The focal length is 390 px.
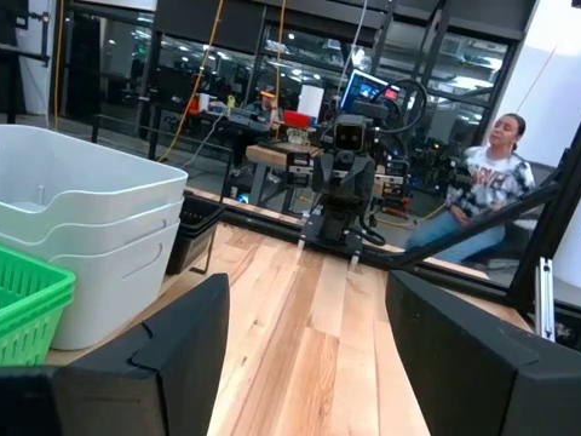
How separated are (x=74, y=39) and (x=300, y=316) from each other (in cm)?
406.7

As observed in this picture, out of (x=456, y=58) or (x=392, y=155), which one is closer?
(x=392, y=155)

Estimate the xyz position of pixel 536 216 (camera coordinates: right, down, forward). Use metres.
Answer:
(0.493, -0.004, 0.806)

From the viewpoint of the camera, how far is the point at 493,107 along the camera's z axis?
11.771ft

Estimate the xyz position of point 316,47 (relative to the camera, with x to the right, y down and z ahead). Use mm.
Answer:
(234, -1557, 3610)

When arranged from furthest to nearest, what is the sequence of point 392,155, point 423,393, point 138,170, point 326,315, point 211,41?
point 211,41
point 392,155
point 326,315
point 138,170
point 423,393

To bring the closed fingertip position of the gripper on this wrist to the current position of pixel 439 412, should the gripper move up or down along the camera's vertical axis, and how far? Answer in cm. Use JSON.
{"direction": "down", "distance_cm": 2.0}

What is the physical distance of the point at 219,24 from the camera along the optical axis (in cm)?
342.7

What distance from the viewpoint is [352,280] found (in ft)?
2.211

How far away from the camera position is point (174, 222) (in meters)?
0.386

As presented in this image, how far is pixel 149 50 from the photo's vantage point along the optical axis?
11.241 ft

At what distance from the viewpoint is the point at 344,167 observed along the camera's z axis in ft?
1.983

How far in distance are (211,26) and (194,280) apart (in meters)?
3.405

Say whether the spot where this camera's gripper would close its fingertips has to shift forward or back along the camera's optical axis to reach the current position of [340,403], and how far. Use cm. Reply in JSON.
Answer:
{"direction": "forward", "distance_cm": 26.3}

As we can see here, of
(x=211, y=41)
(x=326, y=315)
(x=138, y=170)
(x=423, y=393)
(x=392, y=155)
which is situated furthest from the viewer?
(x=211, y=41)

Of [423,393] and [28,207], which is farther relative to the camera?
[28,207]

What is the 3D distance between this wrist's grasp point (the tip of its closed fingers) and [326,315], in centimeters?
43.8

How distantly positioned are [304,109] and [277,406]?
254.2 cm

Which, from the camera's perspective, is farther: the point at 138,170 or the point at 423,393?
the point at 138,170

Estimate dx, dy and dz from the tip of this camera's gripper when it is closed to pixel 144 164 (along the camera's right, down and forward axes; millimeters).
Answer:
(-154, -75, 284)

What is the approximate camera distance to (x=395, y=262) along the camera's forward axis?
775 millimetres

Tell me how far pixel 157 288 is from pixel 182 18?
141.45 inches

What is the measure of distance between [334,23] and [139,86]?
1869mm

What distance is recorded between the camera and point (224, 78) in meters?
3.468

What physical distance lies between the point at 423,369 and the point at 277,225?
2.462 ft

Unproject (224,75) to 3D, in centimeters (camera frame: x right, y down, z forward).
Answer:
(-58.9, -126.4, 346.5)

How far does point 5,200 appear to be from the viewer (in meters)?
0.417
